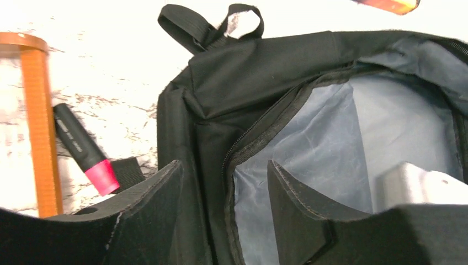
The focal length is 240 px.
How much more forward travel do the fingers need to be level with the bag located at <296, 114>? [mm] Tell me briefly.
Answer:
Roughly 75 mm.
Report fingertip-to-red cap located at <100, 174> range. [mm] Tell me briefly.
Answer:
Roughly 167 mm.
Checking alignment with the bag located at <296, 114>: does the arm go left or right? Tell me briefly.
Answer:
Right!
